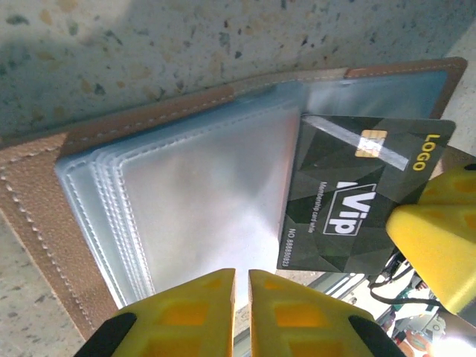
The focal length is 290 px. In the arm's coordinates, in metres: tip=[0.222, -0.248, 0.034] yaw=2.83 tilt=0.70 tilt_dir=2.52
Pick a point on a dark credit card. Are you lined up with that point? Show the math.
Dark credit card: at (349, 201)
Spot straight below the gripper: (218, 257)
Offset right in the image ≈ 0.056 m
Offset up in the image ≈ 0.003 m
Image right, in the arm's axes = (cos(yaw), sin(yaw)) = (cos(2.83), sin(2.83)) = (-0.952, 0.307)
Image up, in the arm's axes = (-sin(yaw), cos(yaw)) = (-0.307, -0.952)
Move = offset right * image right + offset up * image up = 0.056 * (-0.952, 0.307) + 0.003 * (-0.307, -0.952) = (-0.054, 0.014) m
Target = tip + move = (0.222, -0.248) + (-0.054, 0.014) = (0.168, -0.234) m
Length of the move = sqrt((-0.054)^2 + 0.014^2) = 0.056 m
Lined up (within 0.02 m)? 0.056 >= 0.02, so no
